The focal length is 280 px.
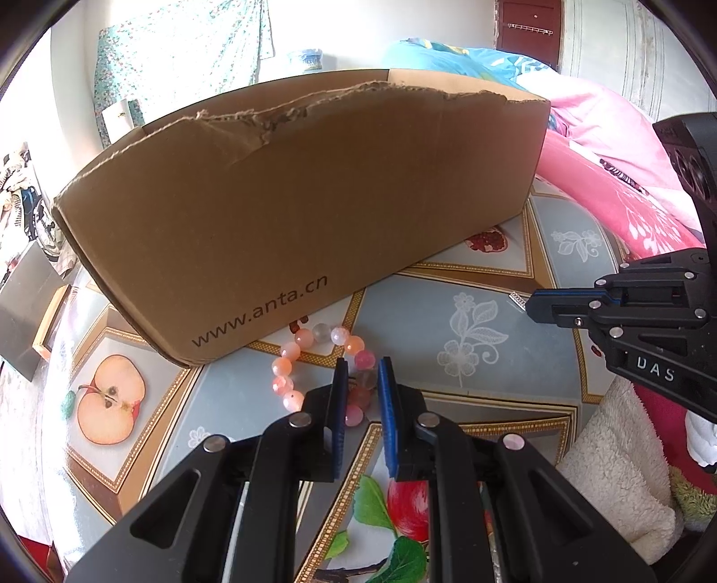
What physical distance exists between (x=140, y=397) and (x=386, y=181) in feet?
0.575

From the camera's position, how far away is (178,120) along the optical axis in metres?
0.053

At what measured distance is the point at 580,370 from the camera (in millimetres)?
119

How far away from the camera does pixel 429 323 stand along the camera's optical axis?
14.5 cm

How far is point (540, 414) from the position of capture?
107mm

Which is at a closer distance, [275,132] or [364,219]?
[275,132]

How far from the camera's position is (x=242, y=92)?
197 millimetres

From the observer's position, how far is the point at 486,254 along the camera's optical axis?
0.181 m

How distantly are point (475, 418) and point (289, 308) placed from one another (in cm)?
10.5

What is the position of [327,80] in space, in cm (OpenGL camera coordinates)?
(-3.5, 24.5, -23.0)

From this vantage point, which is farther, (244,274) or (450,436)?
(244,274)

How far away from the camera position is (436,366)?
129mm

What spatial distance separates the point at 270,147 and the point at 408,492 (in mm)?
137

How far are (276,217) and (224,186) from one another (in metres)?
0.025

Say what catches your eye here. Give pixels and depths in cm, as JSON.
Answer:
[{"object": "fruit-print tablecloth", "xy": [448, 278], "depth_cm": 16.7}, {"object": "cardboard box", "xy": [291, 192], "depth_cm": 9.3}]

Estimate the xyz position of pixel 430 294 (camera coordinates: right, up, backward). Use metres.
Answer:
(0.042, 0.004, -0.158)

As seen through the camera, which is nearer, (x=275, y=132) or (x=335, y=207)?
(x=275, y=132)

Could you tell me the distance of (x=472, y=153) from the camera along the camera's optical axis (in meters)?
0.127
